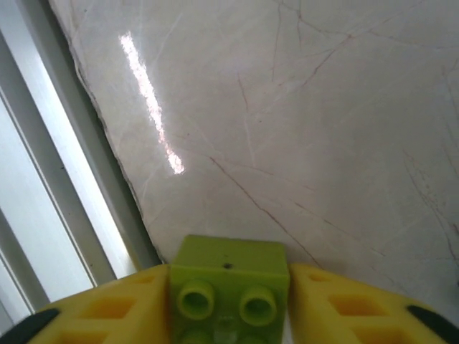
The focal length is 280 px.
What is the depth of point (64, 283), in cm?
10.2
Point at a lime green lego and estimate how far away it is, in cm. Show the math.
Location: (228, 286)
Edge pixels: (170, 289), (287, 289)
Span in the image = 287 - 170 = 117 px
Actual span ≈ 3.2 cm
Depth = focal length · actual span / span in the image = 280 · 3.2 / 117 = 7.7 cm
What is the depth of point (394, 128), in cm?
7.9
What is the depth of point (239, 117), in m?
0.082
